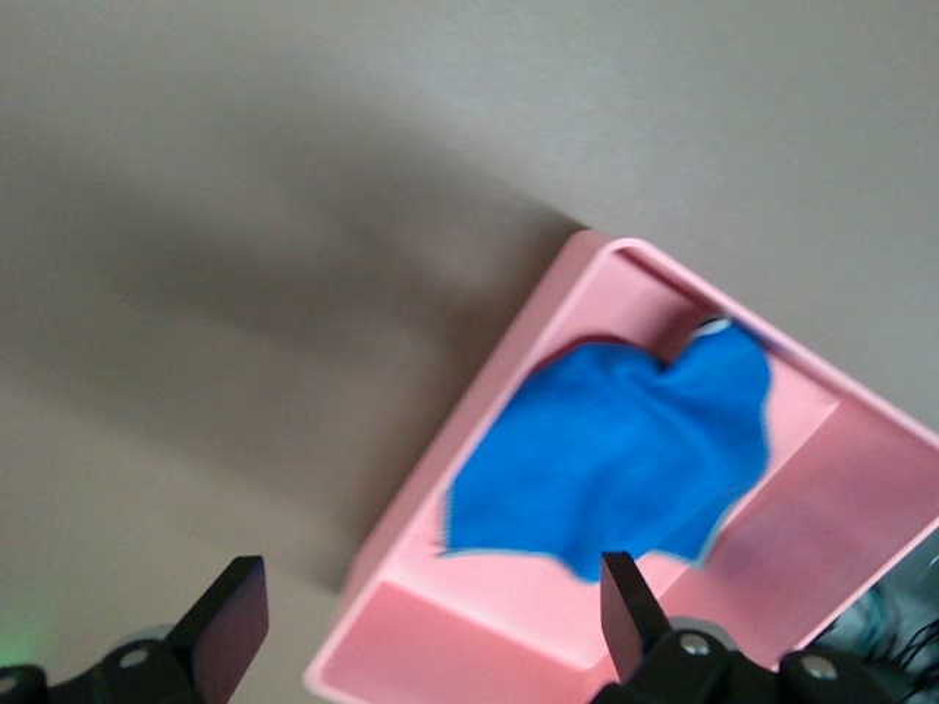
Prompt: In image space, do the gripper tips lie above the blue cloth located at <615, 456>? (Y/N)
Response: N

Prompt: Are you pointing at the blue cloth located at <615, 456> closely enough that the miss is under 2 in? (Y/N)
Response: N

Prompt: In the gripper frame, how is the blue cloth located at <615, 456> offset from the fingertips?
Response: 4.3 in to the right; 1.4 in down; 8.5 in forward

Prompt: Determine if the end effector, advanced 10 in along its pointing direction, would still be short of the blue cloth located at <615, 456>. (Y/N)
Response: N

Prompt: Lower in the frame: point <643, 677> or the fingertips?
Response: point <643, 677>

